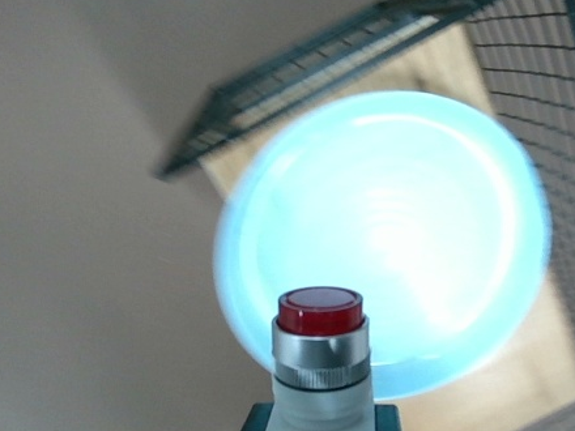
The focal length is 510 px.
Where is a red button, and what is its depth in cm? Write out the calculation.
Location: (318, 312)
Opposite edges: (279, 311), (362, 311)
Span in pixels = 362 - 279 = 83 px
True span ~ 2.2 cm
Distance from the camera = focal length * true span / span in pixels = 510 * 2.2 / 83 = 13.5 cm
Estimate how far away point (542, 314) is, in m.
0.332
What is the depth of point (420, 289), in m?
0.307
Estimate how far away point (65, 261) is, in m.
0.426
